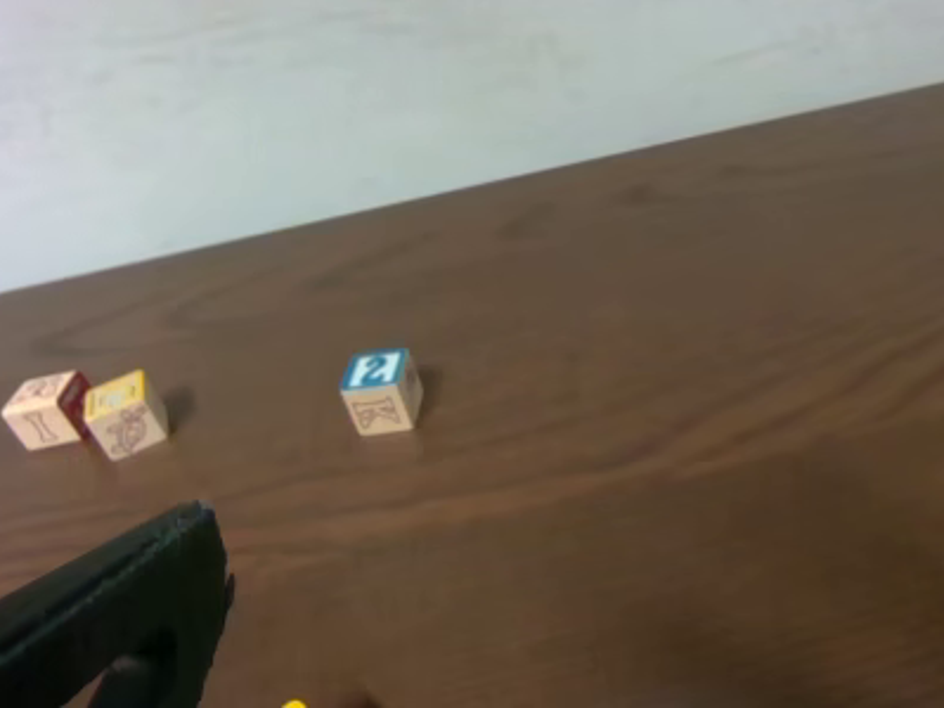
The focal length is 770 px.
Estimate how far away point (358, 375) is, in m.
0.38
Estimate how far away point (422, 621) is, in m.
0.29
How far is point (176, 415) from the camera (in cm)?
42.5
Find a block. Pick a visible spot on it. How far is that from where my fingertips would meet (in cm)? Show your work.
Where the fingertips would meet: at (585, 560), depth ≈ 9.5 cm
Block: at (382, 380), depth ≈ 37.1 cm
Forward = object depth − fingertip depth = 37.1 − 9.5 = 27.6 cm
Right of the fingertips ≈ -9.9 cm
Down from the fingertips ≈ 1.4 cm
Total distance = √(forward² + right² + down²) = √(27.6² + (-9.9)² + 1.4²) = 29.4 cm
